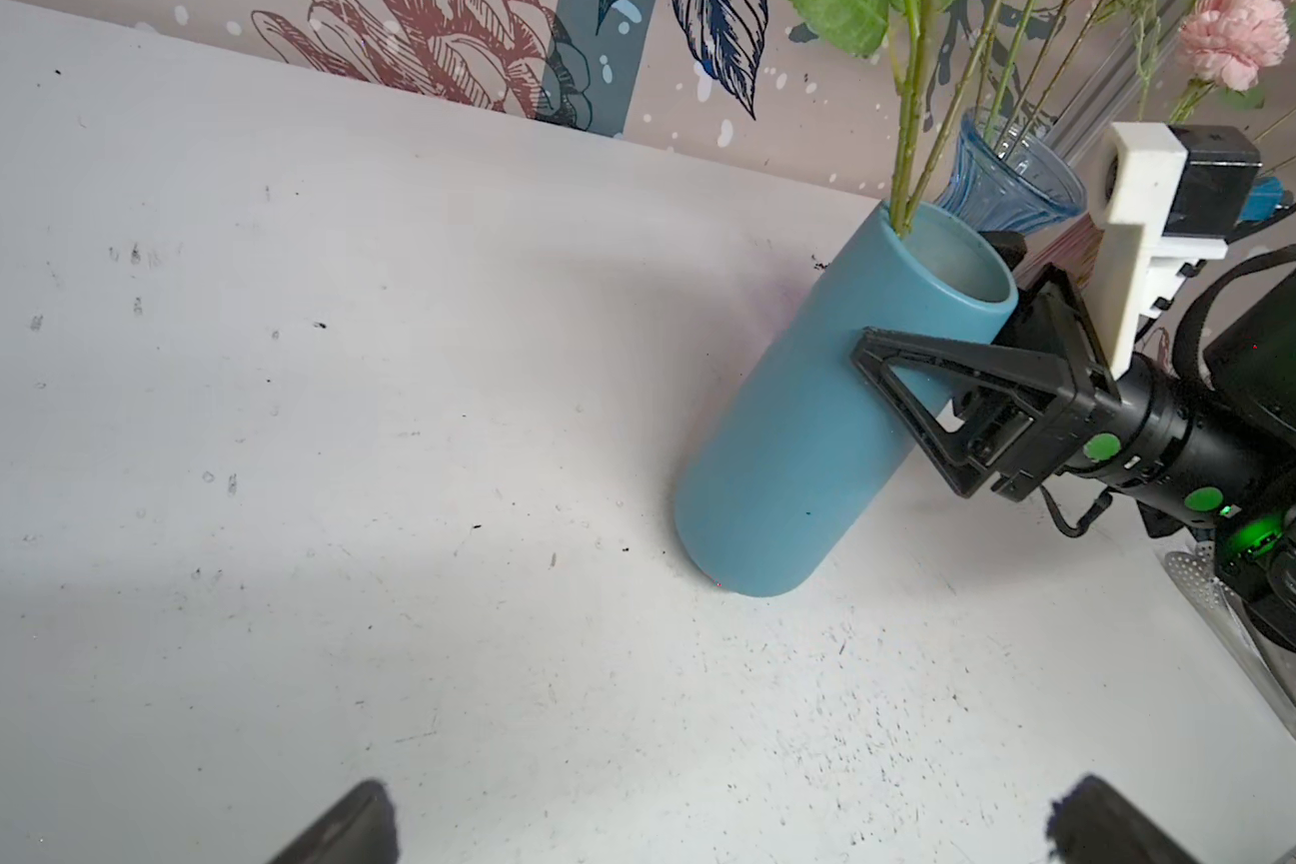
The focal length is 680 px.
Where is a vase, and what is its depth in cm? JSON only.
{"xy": [805, 446], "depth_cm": 32.9}
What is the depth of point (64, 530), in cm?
28.9
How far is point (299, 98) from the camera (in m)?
0.506
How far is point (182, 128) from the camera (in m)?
0.443
